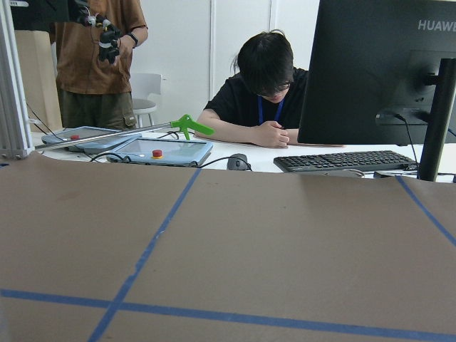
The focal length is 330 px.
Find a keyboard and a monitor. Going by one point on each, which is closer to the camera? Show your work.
Keyboard: at (372, 160), depth ≈ 104.5 cm
Monitor: at (379, 50), depth ≈ 69.1 cm
Compare the depths: 69.1 < 104.5
Closer to the camera: monitor
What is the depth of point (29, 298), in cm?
32.8
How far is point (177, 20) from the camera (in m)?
2.380
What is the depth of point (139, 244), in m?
0.423
